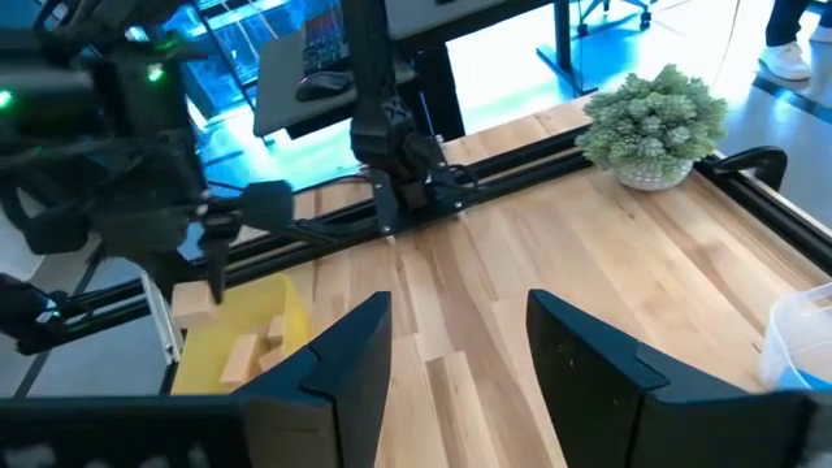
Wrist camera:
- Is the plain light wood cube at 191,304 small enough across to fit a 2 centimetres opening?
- Nope
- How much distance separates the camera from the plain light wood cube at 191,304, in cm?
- It's about 35.9 centimetres away.
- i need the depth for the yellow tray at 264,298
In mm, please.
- Looks like 521 millimetres.
